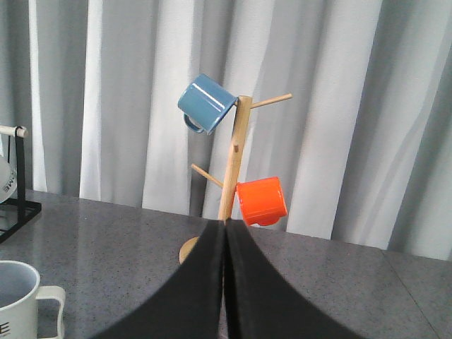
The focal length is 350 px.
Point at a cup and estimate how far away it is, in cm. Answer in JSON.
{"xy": [205, 102], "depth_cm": 50.5}
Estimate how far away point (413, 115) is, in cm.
63.2
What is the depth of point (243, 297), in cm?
7.1
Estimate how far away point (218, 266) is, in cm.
9.2
